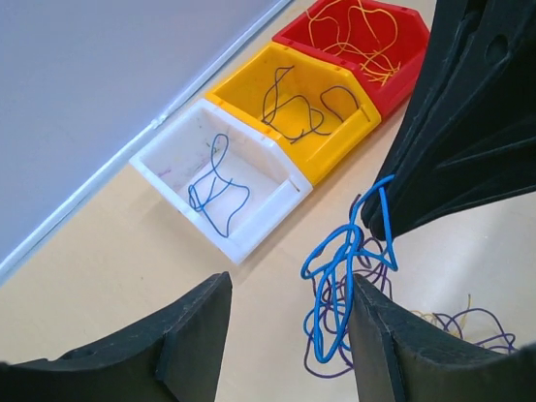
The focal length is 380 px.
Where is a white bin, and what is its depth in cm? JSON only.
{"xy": [174, 160], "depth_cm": 47.4}
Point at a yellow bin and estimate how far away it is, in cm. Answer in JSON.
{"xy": [314, 89], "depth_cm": 48.3}
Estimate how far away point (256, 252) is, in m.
0.433
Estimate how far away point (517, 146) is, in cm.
14.2
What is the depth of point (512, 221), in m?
0.377
